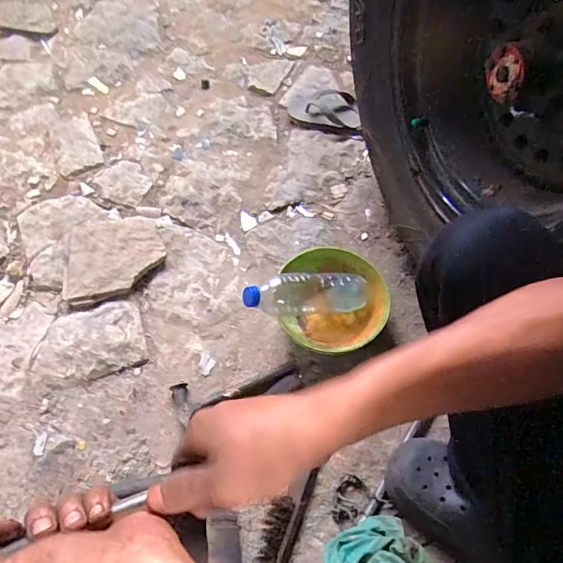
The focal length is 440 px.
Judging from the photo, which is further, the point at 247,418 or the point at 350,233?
the point at 350,233

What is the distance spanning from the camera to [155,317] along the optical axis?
81.7 cm

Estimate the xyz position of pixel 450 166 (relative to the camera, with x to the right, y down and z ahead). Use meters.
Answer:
(0.254, -0.173, 0.656)

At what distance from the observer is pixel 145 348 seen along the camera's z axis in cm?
78.3

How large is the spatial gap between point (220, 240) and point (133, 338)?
0.26 meters

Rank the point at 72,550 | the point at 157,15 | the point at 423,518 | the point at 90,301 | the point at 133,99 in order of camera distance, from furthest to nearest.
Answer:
the point at 157,15, the point at 133,99, the point at 90,301, the point at 423,518, the point at 72,550

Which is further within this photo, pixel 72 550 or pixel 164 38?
pixel 164 38

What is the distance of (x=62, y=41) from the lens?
3.985 ft

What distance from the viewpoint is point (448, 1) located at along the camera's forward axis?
0.52m

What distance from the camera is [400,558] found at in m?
0.54

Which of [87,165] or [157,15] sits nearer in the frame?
[87,165]

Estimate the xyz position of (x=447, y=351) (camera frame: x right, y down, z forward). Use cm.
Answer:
(11.0, 4.6, 28.6)

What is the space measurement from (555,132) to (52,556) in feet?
2.28

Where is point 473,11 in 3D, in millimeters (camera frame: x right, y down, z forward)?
(236, -332, 539)

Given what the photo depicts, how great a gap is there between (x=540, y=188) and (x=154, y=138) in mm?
823

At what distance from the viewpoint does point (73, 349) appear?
0.77 m

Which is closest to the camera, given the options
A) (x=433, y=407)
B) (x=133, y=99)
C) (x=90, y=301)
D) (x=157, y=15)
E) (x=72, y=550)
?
(x=72, y=550)

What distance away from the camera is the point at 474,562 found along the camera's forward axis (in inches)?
22.58

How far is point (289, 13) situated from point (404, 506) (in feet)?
4.15

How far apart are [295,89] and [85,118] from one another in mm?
503

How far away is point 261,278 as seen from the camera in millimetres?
837

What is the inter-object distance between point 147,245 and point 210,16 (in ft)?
2.58

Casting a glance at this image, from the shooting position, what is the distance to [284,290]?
2.221ft
